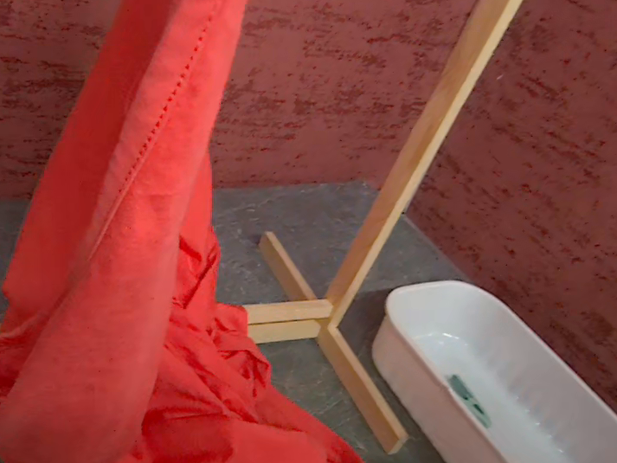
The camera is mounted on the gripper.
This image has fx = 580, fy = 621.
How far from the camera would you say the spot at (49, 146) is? 23.6 inches.
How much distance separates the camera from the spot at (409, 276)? 30.5 inches.
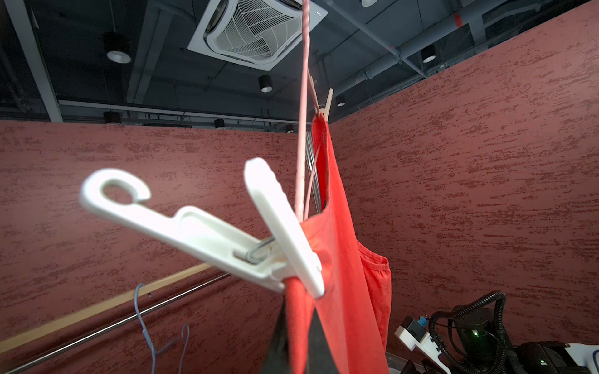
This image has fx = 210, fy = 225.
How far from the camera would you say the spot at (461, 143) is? 25.5 inches.
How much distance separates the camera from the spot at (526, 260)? 22.9 inches.
